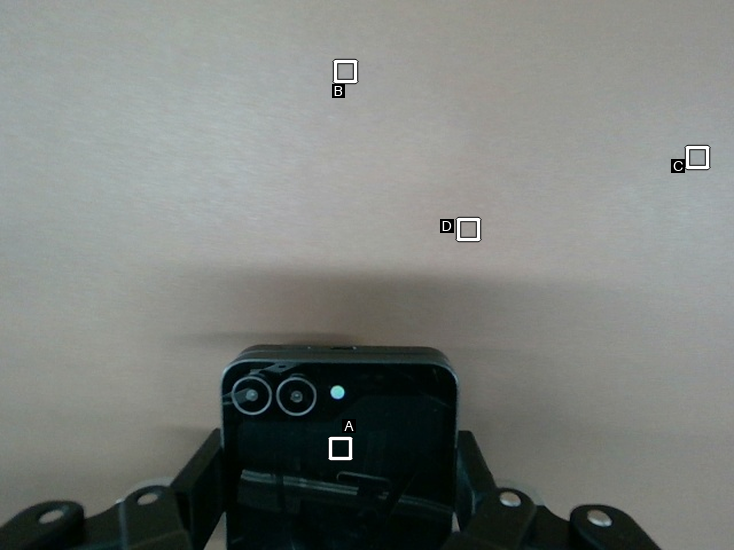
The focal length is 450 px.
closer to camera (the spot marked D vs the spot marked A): spot marked A
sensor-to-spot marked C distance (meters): 0.178
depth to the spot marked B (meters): 0.164
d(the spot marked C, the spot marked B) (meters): 0.145
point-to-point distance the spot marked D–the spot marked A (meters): 0.095
